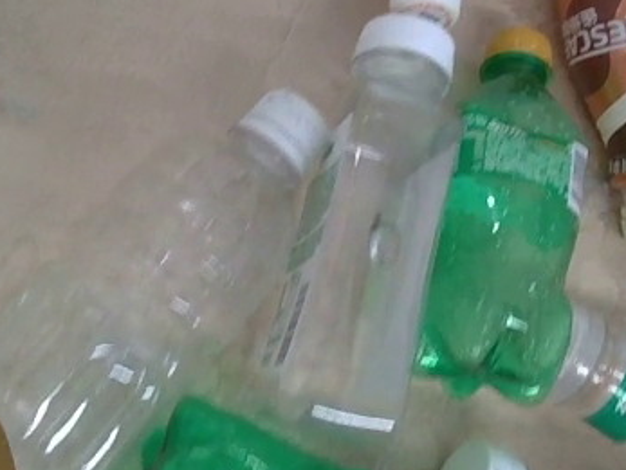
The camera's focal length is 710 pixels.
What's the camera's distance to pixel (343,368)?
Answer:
About 22cm.
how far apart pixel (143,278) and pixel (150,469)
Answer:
About 6cm.
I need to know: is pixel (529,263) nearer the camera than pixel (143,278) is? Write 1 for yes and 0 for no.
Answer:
0
